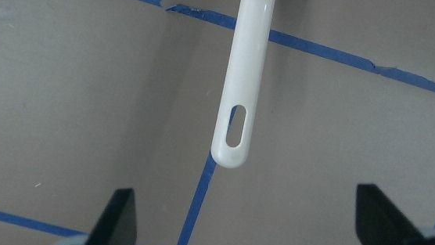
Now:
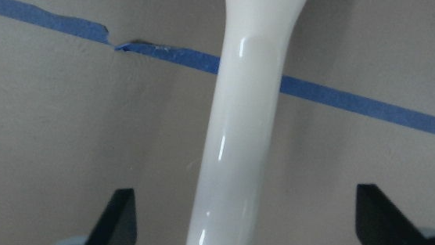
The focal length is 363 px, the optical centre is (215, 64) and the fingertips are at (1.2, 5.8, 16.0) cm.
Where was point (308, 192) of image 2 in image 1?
[285, 112]
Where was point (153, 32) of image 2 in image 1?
out of view
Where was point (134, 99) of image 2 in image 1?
[175, 44]
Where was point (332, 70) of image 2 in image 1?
[299, 26]
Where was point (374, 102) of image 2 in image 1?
[326, 48]
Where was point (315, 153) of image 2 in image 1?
[290, 83]
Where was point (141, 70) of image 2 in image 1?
[180, 24]
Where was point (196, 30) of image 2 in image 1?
out of view
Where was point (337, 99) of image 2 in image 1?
[303, 45]
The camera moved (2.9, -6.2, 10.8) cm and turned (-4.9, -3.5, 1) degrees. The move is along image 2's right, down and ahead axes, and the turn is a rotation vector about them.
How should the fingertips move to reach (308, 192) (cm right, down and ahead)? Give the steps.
Match in image 1: (285, 112)
Lens distortion: small
Corrected for the turn = (285, 112) rotated by (4.9, 3.5, -1) degrees = (308, 80)
Shift in y = 80 - 192 = -112 px
Pixels from centre = 80 - 64 = 16 px
Depth = (focal length · move down - pixels from centre · move ahead) / shift = (363 · (-6.2) - 16 · 10.8) / (-112) = (-2250.6 - 172.8) / (-112) = -2423.4 / (-112) = 21.6 cm
Right of the camera = (x - centre x) · depth / focal length = (308 - 215) · 21.6 / 363 = 5.5 cm
Down from the camera = (y - centre y) · depth / focal length = (192 - 64) · 21.6 / 363 = 7.6 cm
Offset = (right, down, depth) - fingertips = (5.5, 7.6, 21.6) - (1.2, 5.8, 16.0) = (4.3, 1.8, 5.6) cm
Between the fingers? no
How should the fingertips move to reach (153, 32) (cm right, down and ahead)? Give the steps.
Match in image 1: out of view, so can't triangulate
Depth ≈ 18.7 cm
Right of the camera = (x - centre x) · depth / focal length = (153 - 215) · 18.7 / 363 = -3.2 cm
Down from the camera = (y - centre y) · depth / focal length = (32 - 64) · 18.7 / 363 = -1.6 cm
Offset = (right, down, depth) - fingertips = (-3.2, -1.6, 18.7) - (1.2, 5.8, 16.0) = (-4.4, -7.4, 2.7) cm
Between the fingers? no
